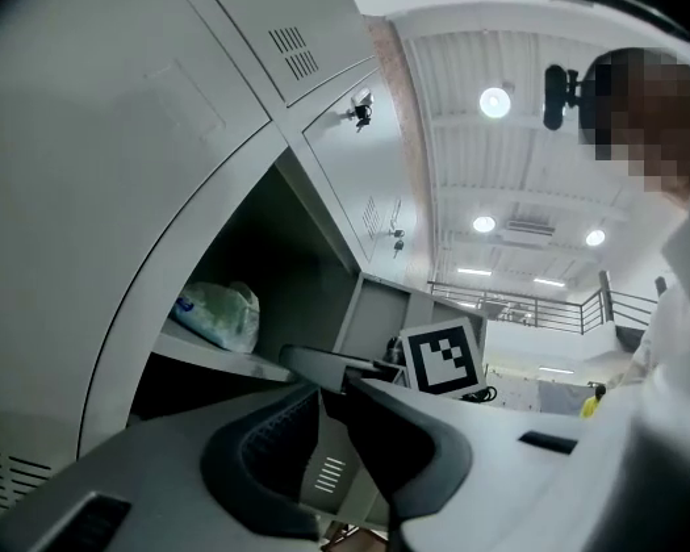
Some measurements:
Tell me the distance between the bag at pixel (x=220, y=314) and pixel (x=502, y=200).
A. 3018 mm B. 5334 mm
B.
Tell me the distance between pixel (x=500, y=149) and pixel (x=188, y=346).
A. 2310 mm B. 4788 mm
B.
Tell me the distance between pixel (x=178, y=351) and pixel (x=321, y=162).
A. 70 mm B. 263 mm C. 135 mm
B.
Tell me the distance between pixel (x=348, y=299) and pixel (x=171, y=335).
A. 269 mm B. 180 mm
A.
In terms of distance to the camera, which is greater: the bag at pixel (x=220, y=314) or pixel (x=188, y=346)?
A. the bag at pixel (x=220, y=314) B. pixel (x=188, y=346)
A.
